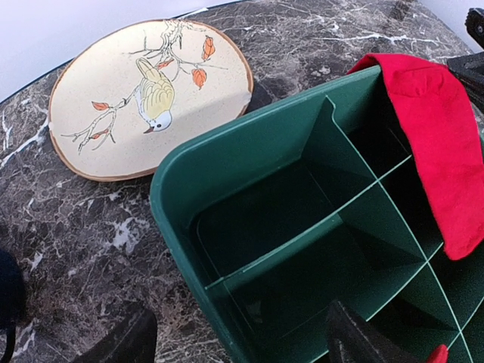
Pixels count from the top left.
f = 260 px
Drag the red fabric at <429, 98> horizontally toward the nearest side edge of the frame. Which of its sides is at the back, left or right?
Left

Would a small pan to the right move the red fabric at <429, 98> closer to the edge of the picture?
No

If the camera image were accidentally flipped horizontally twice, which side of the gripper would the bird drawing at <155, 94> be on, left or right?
Left

